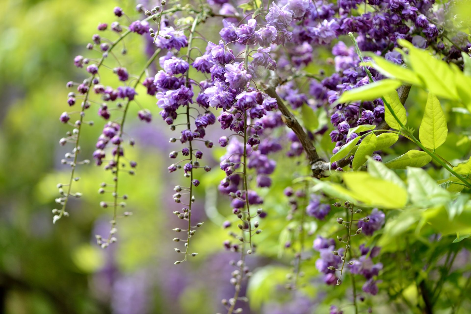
Okay, the green leaflet at x=376, y=190 versus the drooping flower stem at x=189, y=127: which one's closer to the camera?

The green leaflet is closest.

From the camera's point of view, is the surface at x=465, y=226 or the surface at x=389, y=46 farther away?

The surface at x=389, y=46, I'd say.

Work out how far the surface at x=178, y=42 is from the camera's viewpoint.

About 0.659 metres.

The surface at x=180, y=41 — depth?

0.659 metres or so.

